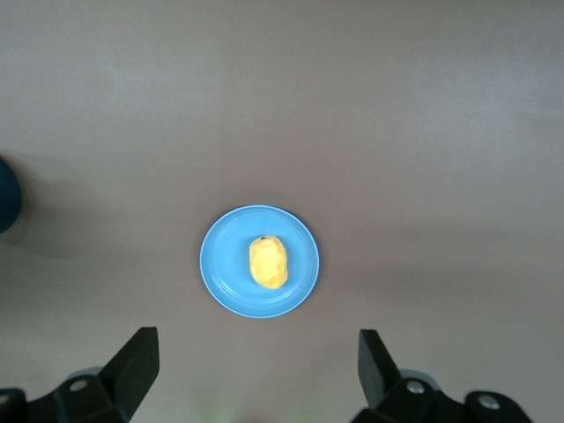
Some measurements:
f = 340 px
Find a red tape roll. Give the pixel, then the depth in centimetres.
I can't spot any red tape roll.
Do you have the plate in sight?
Yes
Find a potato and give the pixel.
column 267, row 262
